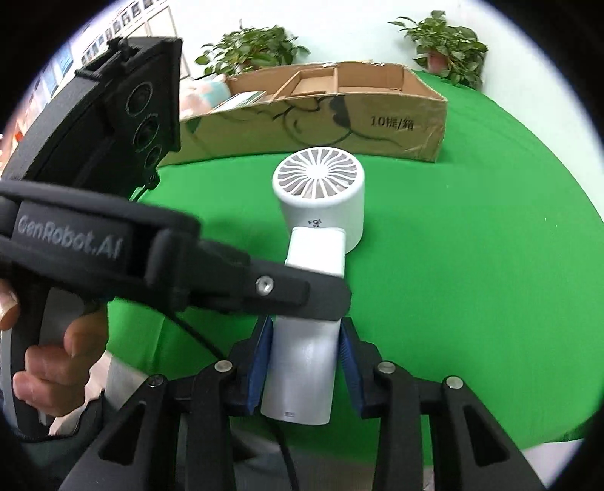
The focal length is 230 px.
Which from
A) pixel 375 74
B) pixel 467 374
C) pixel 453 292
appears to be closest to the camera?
pixel 467 374

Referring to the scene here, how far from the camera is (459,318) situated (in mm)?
117

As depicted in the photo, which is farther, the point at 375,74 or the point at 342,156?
the point at 375,74

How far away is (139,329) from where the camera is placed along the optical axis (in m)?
0.140

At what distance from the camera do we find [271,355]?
0.099 m

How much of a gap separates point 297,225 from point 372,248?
6.0 centimetres

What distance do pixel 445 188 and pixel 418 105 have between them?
0.282 ft

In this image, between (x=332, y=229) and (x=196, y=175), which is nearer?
(x=332, y=229)

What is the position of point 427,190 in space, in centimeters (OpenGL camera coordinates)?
(11.3, 6.4, -18.6)

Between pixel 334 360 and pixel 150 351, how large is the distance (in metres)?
0.130

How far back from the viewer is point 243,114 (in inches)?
8.38

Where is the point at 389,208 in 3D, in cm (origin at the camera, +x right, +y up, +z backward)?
(6.9, 4.2, -17.7)

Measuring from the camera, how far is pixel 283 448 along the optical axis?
9.1 cm

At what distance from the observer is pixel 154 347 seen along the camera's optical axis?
13.1cm

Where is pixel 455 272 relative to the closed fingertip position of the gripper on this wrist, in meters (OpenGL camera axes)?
(0.102, 0.028, -0.006)

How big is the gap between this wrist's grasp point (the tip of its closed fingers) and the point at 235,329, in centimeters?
4.5

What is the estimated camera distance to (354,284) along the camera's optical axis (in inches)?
5.59

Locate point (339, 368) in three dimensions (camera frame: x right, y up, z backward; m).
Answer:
(0.018, -0.056, -0.111)

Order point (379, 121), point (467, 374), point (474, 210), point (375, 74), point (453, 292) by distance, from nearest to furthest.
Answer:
point (467, 374)
point (453, 292)
point (474, 210)
point (379, 121)
point (375, 74)

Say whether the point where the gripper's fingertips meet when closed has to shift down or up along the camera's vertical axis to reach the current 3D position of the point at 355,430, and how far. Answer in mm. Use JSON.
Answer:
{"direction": "down", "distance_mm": 50}

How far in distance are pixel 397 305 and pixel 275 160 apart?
0.661ft

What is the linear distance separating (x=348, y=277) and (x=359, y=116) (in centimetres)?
16.4

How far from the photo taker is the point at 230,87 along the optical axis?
1.476 feet

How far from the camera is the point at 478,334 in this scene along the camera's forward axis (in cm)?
10.8

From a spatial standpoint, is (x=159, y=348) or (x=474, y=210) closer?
(x=159, y=348)

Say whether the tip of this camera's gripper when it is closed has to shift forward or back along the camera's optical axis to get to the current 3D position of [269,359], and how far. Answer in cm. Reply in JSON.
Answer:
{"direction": "back", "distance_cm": 3.2}

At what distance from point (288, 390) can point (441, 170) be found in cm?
24.3
